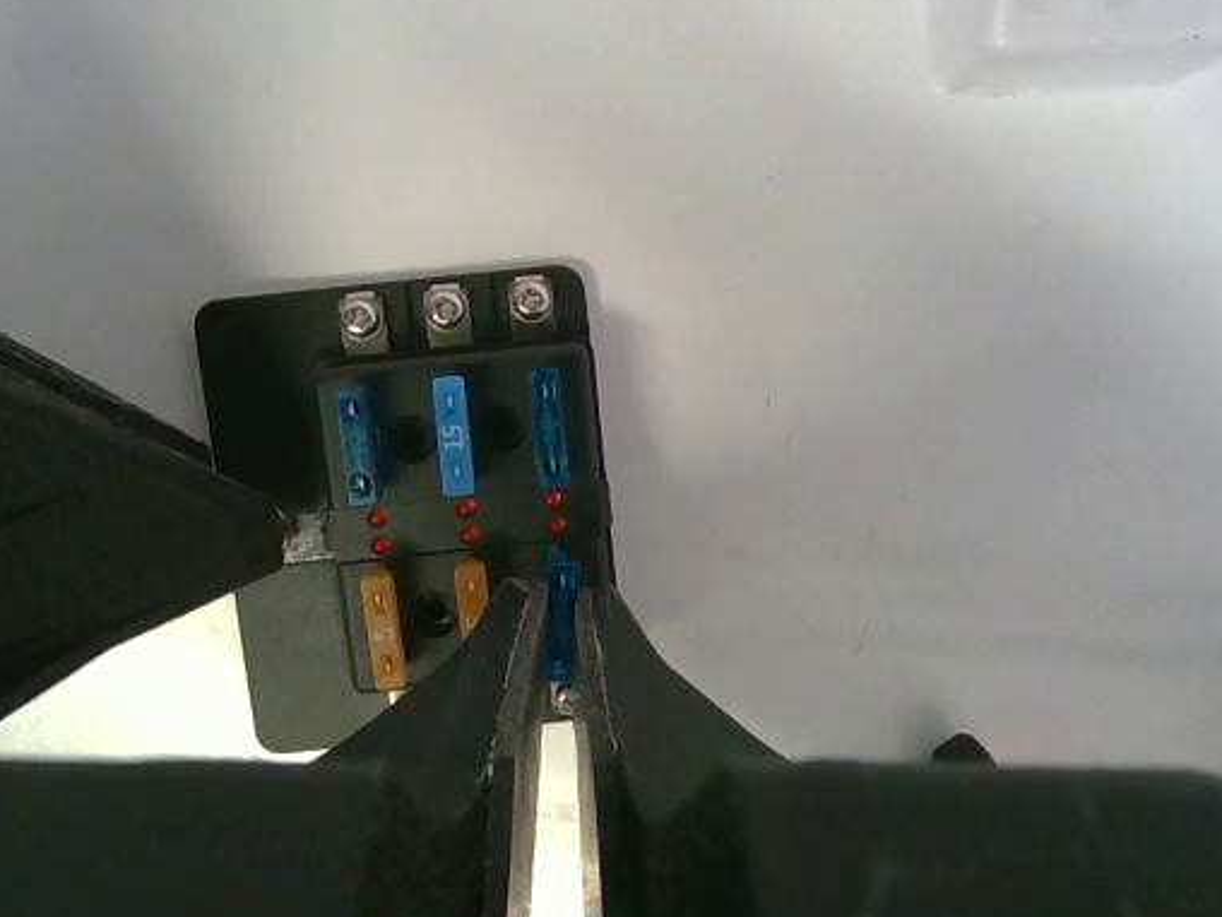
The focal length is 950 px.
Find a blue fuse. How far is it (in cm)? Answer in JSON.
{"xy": [451, 393], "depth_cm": 15.5}
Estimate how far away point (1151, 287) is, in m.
0.18
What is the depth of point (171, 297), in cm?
17.2
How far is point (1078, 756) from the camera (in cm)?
19.5
